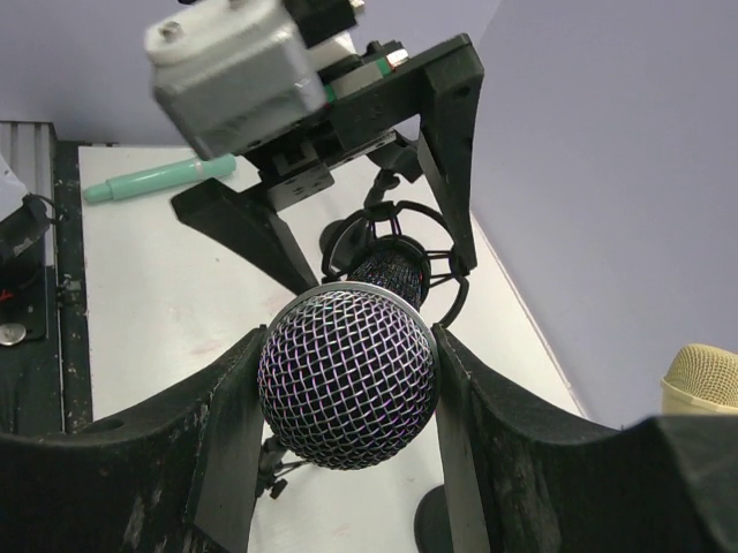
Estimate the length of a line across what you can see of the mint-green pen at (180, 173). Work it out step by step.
True size: about 23.7 cm
Edges: (84, 196), (235, 161)
Apparent size = sqrt((235 - 84)^2 + (196 - 161)^2) = 155 px
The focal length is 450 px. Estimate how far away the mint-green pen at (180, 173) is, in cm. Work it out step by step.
Distance = focal length * true size / apparent size = 450 * 23.7 / 155 = 68.8 cm
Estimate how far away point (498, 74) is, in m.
0.87
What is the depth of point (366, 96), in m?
0.17
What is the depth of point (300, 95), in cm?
12.5
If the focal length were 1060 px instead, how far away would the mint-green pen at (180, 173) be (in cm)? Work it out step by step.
Distance = focal length * true size / apparent size = 1060 * 23.7 / 155 = 162.1 cm
